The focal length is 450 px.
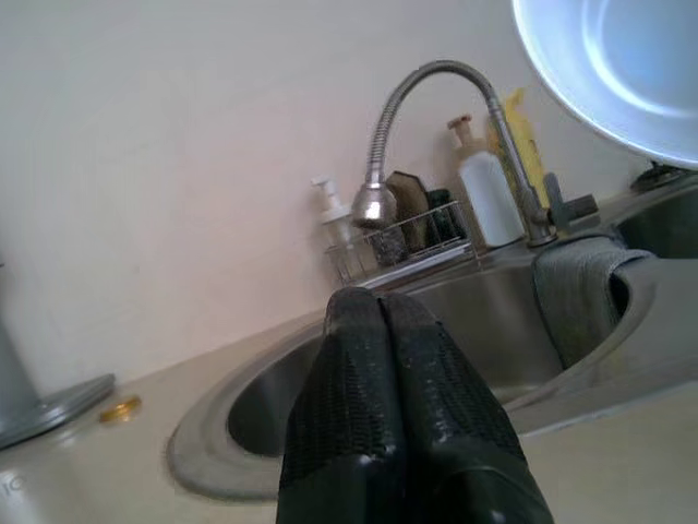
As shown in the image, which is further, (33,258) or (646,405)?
(33,258)

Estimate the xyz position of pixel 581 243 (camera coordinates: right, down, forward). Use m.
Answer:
(0.240, -0.017, 0.457)

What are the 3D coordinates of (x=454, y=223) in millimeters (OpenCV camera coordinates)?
(140, -50, 601)

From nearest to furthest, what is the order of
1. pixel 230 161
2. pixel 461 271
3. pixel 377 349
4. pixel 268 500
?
1. pixel 377 349
2. pixel 268 500
3. pixel 461 271
4. pixel 230 161

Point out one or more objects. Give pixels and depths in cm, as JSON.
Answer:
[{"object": "white bottle", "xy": [489, 195], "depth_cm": 58.9}]

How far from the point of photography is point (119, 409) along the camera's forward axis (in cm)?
52.7

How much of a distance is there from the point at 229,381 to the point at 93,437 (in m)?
0.165

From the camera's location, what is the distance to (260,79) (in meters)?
0.656

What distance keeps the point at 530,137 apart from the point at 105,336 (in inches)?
28.20

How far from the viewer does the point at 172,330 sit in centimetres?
70.2

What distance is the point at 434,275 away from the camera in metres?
0.593

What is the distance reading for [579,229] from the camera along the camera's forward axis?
0.533m

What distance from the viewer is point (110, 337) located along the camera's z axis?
2.343 ft

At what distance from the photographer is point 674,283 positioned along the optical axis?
292 mm

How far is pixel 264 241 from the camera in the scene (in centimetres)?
67.5

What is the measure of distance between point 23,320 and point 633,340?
2.784 ft

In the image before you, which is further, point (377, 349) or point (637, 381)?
point (637, 381)
